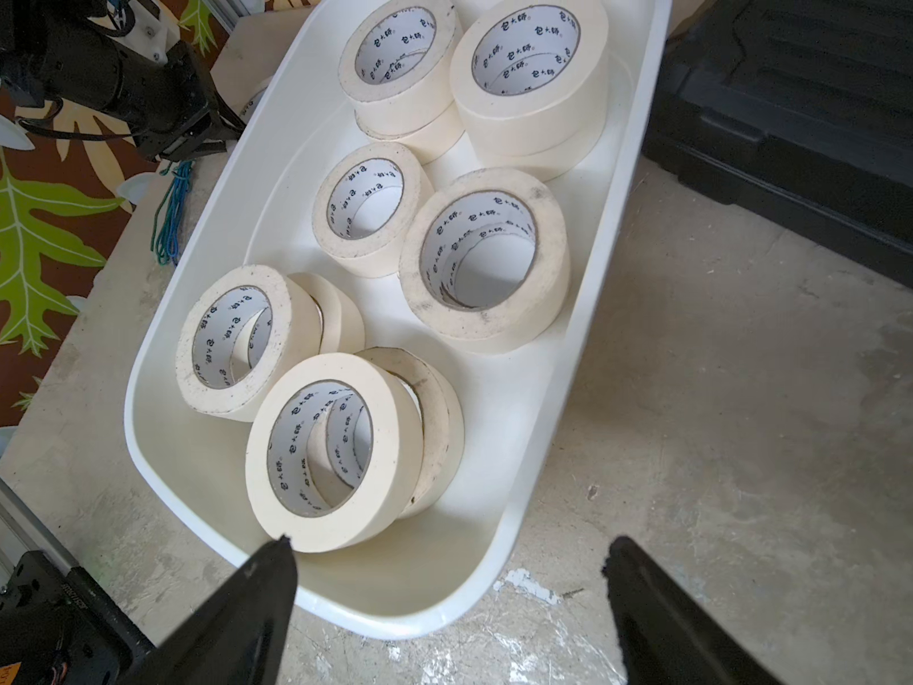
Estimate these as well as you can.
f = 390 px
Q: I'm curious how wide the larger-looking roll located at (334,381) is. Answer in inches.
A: 4.8 inches
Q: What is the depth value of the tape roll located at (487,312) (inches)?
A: 9.2 inches
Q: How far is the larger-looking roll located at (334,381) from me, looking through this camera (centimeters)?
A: 25.8 centimeters
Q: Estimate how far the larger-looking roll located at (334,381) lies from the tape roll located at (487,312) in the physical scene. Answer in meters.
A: 0.110 meters
